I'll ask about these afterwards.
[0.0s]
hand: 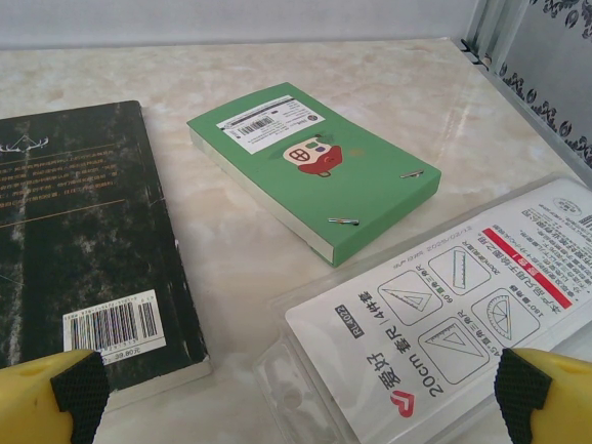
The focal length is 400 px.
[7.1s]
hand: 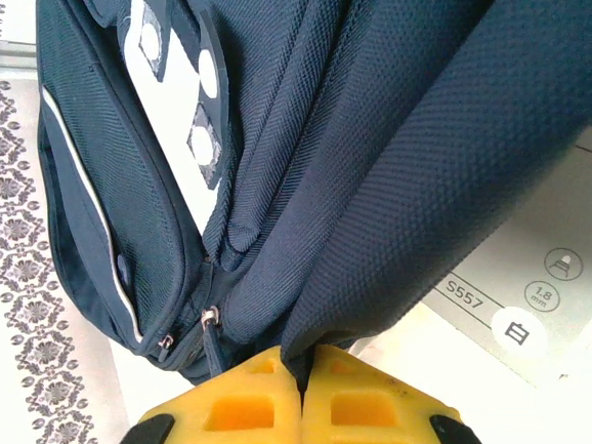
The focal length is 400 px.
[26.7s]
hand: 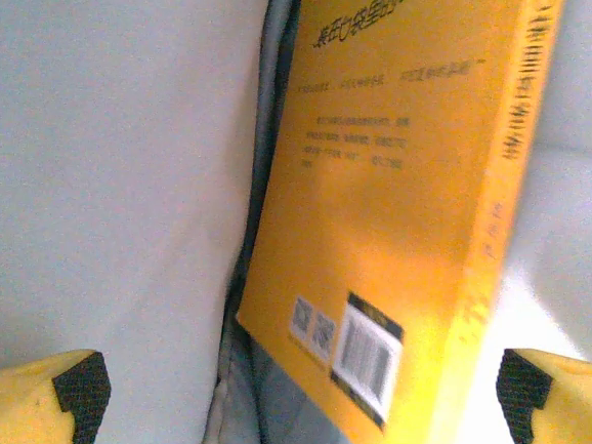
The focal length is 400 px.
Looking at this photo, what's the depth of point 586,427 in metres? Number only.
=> 0.066
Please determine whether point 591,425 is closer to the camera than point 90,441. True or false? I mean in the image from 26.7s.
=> true
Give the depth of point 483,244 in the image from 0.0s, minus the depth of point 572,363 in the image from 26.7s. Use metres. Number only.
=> 0.139
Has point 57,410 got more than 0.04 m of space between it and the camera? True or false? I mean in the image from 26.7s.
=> true
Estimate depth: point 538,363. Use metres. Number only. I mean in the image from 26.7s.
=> 0.080
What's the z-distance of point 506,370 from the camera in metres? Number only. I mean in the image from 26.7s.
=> 0.090
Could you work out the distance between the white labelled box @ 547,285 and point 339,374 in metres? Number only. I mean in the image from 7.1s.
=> 0.096
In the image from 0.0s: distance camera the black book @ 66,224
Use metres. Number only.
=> 0.207
